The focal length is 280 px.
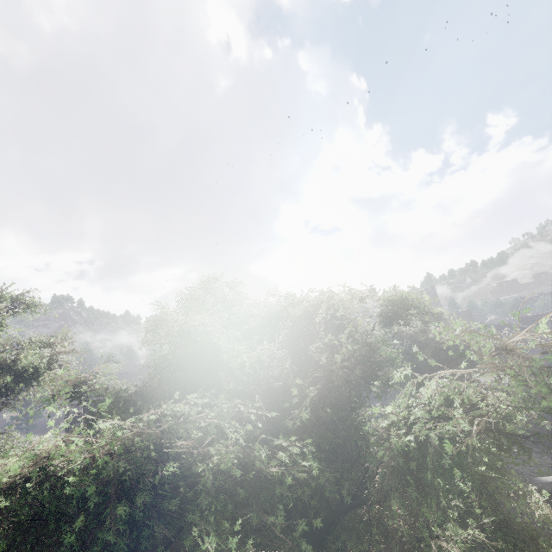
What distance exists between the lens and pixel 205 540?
1709 millimetres

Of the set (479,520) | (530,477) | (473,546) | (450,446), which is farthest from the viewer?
(530,477)

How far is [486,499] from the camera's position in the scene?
3.87 metres

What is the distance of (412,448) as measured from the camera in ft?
6.82

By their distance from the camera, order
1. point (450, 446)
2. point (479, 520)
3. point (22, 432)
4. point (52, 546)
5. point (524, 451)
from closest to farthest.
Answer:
1. point (450, 446)
2. point (524, 451)
3. point (52, 546)
4. point (479, 520)
5. point (22, 432)

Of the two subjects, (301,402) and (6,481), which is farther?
(301,402)

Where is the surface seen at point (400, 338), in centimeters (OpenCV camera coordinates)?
(749, 376, 1659)

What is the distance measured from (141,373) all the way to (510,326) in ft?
188

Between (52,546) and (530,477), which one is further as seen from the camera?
(530,477)

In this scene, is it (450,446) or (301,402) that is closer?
(450,446)

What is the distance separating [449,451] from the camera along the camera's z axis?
1.68 metres

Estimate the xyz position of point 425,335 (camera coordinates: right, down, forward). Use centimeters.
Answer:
(820, 328, 1512)

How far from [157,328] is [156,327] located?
0.43 feet

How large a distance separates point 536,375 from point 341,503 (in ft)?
12.2

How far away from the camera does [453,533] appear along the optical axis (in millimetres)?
3750

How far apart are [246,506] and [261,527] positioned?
62cm

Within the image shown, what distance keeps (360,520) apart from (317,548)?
1307 mm

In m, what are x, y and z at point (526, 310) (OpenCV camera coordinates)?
(1.58, 0.22, 1.74)

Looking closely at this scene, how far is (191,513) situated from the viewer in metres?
2.06

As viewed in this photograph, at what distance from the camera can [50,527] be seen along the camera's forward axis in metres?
2.05

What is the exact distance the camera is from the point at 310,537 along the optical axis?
376 centimetres

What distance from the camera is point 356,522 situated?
14.5ft

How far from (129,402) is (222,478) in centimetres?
229
